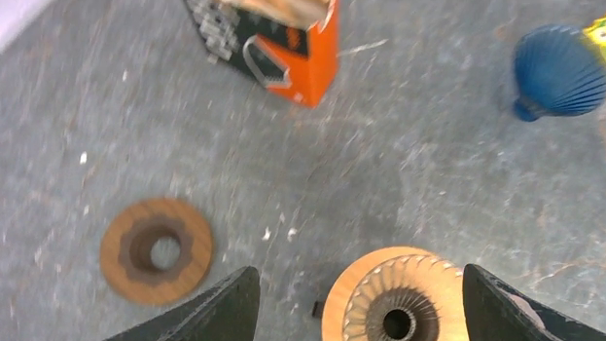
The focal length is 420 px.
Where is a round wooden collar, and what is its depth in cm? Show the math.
Position in the image: (159, 218)
Edges: (117, 291), (196, 211)
Apparent size = √((196 - 117)² + (291 - 211)²) = 112 px
True size ≈ 9.7 cm
Distance = focal length × true size / apparent size = 420 × 9.7 / 112 = 36.4 cm
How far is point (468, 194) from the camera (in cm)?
44.1
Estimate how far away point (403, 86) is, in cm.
46.5
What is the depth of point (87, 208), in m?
0.41
